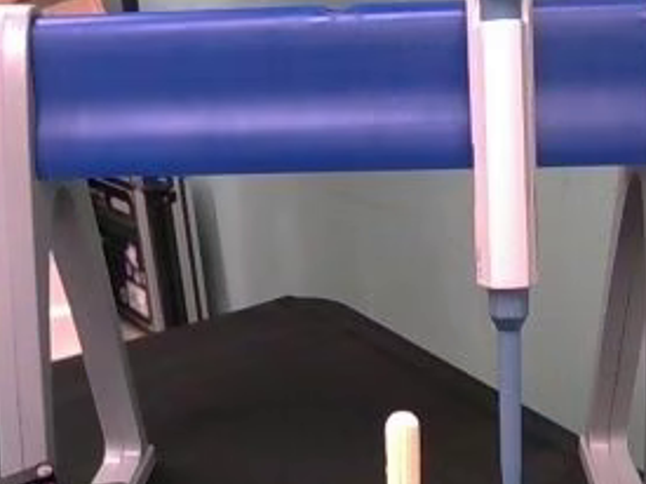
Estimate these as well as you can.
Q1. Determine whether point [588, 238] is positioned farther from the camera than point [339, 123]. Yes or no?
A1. yes

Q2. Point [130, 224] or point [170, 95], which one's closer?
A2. point [170, 95]

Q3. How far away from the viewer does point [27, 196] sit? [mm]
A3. 390mm

